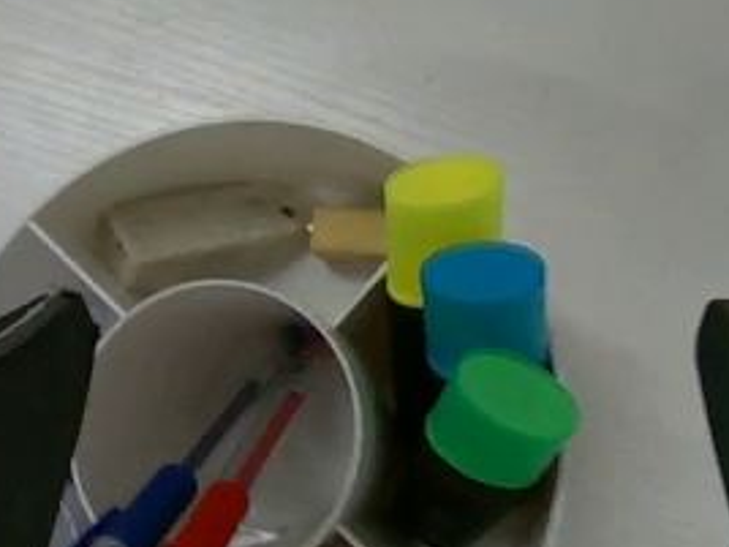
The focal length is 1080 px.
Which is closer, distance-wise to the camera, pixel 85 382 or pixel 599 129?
pixel 85 382

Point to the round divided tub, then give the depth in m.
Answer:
[34, 240], 0.263 m

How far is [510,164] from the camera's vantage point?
34.5cm

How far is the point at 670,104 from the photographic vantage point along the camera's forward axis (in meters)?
0.342

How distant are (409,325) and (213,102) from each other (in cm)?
14.2

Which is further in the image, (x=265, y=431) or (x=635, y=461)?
(x=635, y=461)

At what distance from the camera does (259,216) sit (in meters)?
0.297

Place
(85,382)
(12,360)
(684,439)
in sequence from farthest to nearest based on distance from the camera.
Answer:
(684,439)
(85,382)
(12,360)

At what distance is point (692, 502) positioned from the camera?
0.325m

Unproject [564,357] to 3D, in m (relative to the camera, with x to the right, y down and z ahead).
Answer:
(0.062, 0.026, 0.335)

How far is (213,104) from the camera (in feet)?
1.176

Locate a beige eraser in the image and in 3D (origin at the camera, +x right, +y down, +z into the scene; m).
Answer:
(194, 235), at (-0.044, -0.010, 0.281)

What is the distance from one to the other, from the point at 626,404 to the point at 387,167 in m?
0.120

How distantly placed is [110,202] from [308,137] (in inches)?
2.12

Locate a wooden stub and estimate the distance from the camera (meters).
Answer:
(346, 235), 0.295 meters

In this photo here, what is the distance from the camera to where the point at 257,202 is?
29.8 centimetres

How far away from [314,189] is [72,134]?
0.111 meters

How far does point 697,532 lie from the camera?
0.324 metres

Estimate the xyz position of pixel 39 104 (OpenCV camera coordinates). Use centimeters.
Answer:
(-11.1, -5.8, 36.5)

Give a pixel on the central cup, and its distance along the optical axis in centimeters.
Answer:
(240,338), 25.2 centimeters

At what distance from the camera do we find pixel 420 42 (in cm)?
35.4
